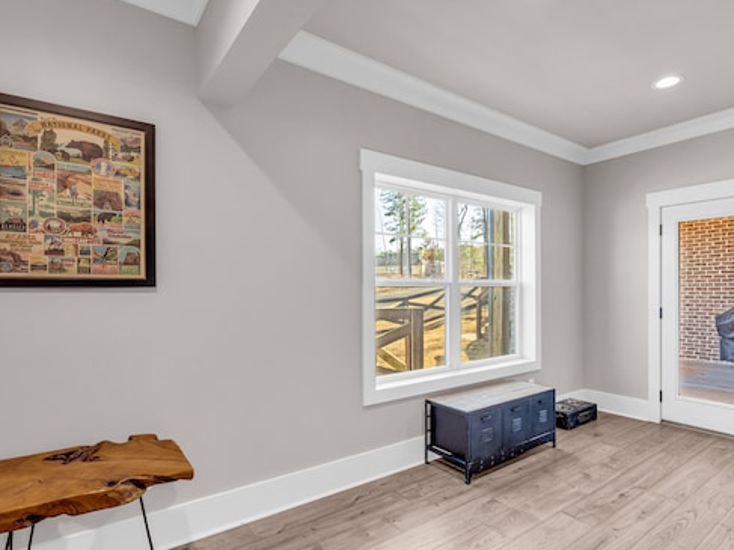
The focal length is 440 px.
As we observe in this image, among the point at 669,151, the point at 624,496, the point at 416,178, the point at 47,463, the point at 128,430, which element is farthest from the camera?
the point at 669,151

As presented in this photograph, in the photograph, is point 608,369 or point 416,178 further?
point 608,369

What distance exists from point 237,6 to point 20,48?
0.93m

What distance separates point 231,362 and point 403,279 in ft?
4.42

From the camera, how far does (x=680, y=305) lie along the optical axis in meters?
3.73

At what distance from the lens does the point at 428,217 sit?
133 inches

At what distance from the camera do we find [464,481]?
9.03 feet

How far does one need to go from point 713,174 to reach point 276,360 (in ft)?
12.7

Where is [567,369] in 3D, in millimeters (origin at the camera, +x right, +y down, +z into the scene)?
(2049, 968, 4258)

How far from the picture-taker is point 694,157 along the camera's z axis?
3.67 meters

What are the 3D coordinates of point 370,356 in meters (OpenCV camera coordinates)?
(0.03, 0.54, 2.84)

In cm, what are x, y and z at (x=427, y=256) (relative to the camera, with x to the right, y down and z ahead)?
(48, -14, 334)

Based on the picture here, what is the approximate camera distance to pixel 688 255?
12.2 ft

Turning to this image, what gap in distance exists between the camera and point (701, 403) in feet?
11.7

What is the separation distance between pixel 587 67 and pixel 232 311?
8.86 ft

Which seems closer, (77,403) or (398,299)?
(77,403)

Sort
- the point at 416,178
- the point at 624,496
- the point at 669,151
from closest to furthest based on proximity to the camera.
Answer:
the point at 624,496
the point at 416,178
the point at 669,151

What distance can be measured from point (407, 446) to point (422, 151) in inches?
83.4

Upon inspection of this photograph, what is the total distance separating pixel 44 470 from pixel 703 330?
4.54m

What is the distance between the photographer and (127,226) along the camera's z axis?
2130mm

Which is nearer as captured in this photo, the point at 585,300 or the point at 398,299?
the point at 398,299

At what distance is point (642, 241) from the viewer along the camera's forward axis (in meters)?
4.00

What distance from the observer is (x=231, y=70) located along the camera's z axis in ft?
6.77
